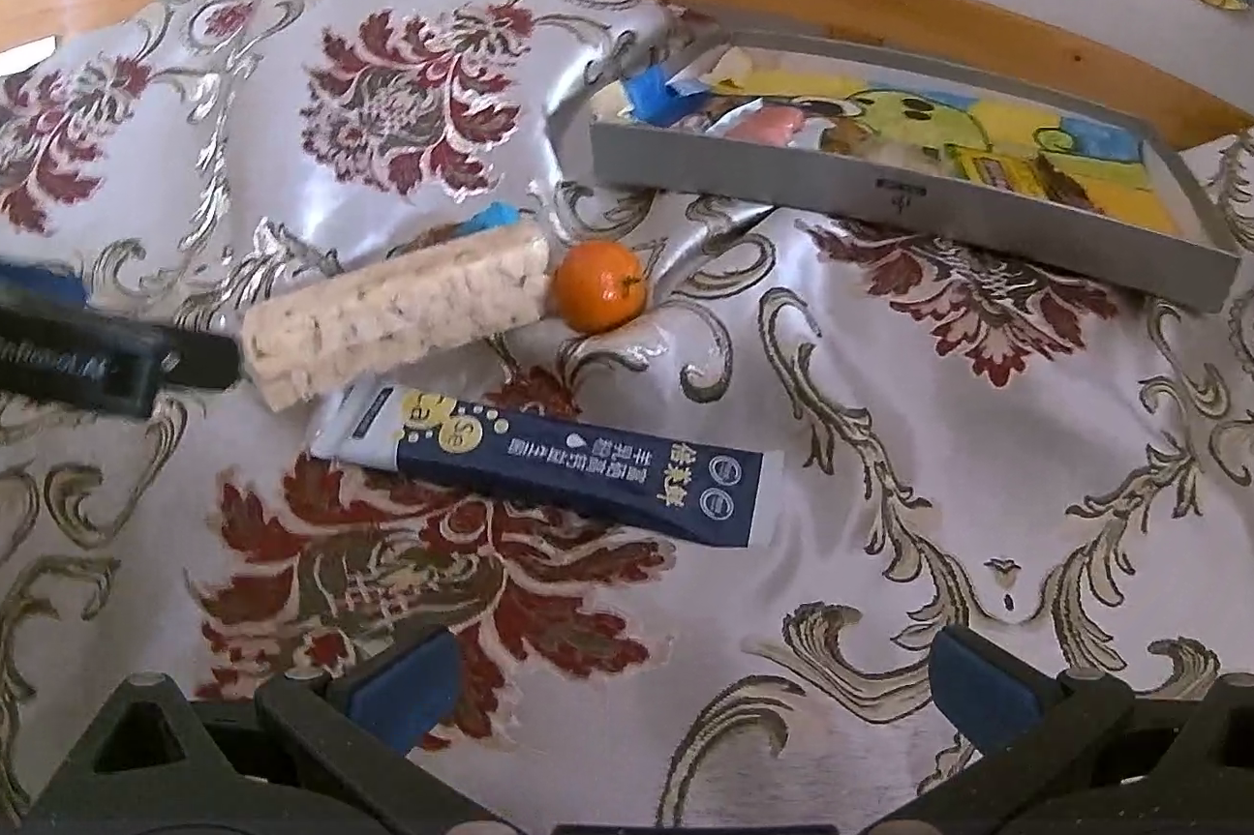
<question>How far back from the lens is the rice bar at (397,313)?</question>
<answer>10.0 inches</answer>
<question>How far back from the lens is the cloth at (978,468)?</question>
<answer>10.4 inches</answer>
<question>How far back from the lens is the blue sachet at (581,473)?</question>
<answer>9.9 inches</answer>
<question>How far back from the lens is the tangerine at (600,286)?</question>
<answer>10.6 inches</answer>
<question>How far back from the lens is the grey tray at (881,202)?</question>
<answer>13.1 inches</answer>
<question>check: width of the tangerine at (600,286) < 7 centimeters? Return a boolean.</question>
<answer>True</answer>
